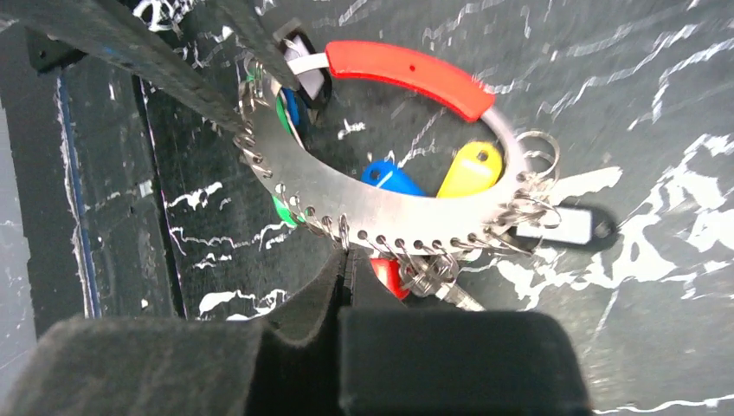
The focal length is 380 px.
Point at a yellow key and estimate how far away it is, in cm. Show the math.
Location: (475, 169)
Edges: (452, 164), (492, 185)
Apparent size = sqrt((492 - 452)^2 + (185 - 164)^2) = 45 px
True size: about 2.1 cm
Distance = focal length * true size / apparent size = 380 * 2.1 / 45 = 17.7 cm
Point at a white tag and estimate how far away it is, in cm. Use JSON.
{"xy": [572, 233], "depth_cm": 17.0}
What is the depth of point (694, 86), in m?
0.161
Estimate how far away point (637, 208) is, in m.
0.163
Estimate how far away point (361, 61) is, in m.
0.175
